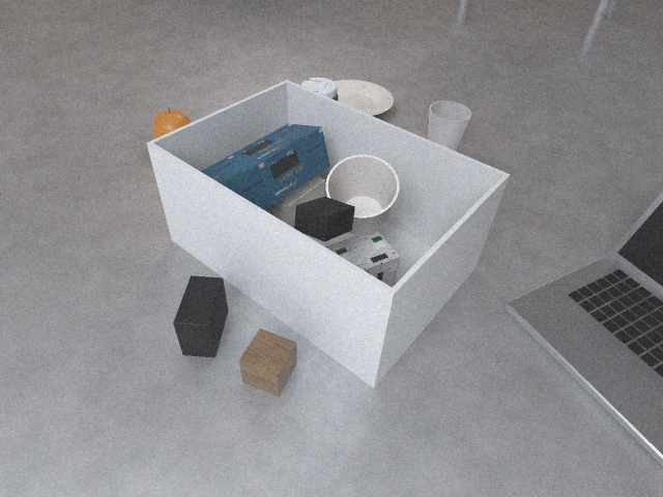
distance from camera to the box located at (201, 316) (millimetres)? A rough figure will do. Answer in JSON.
Answer: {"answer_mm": 534}
Order the block located at (268, 362) and the cup located at (444, 127) by distance to the camera: which is closest? Answer in JSON.
Answer: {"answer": "block"}
Answer this for the image: the point at (33, 140) closer to the camera than the point at (659, 419)? Answer in JSON.
Answer: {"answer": false}
whats closer to the camera the point at (264, 310) or the point at (582, 56)
Answer in JSON.
Answer: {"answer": "point at (264, 310)"}
The point at (582, 56) to the block located at (268, 362), how far (millimetres)? A rough figure will do. Answer in JSON.
Answer: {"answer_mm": 1311}
Q: distance between the cup located at (444, 127) and the box located at (201, 316) (millimetres)? A rough figure will do. Answer in JSON.
Answer: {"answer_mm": 574}
If I drew a straight line from the point at (33, 140) to the point at (264, 310), how long would it be (millimetres)? A rough figure will do. Answer in JSON.
Answer: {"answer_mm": 621}
